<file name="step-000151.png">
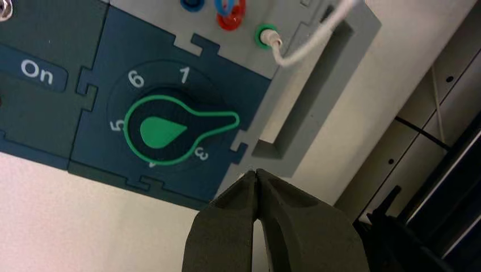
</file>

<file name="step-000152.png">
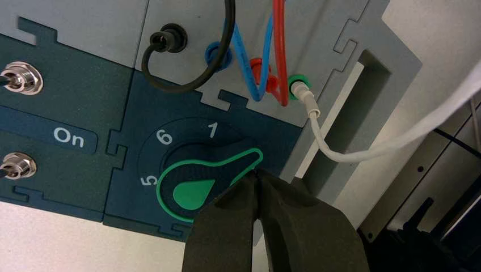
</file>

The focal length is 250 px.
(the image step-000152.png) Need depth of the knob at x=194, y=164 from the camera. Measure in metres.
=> Roughly 0.130 metres.
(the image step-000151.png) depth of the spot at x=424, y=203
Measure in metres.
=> Roughly 0.302 metres.
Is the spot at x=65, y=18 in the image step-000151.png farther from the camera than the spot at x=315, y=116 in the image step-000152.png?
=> Yep.
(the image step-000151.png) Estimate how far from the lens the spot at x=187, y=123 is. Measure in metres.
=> Roughly 0.138 metres.
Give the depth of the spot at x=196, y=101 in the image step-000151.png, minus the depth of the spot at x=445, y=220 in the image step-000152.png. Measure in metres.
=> -0.145 metres.
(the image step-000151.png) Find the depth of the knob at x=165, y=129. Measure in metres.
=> Roughly 0.137 metres.
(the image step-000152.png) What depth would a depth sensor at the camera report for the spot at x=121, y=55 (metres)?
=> Roughly 0.124 metres.
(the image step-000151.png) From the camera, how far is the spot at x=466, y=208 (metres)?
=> Roughly 0.259 metres.
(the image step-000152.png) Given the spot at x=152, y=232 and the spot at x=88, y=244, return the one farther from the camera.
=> The spot at x=88, y=244.
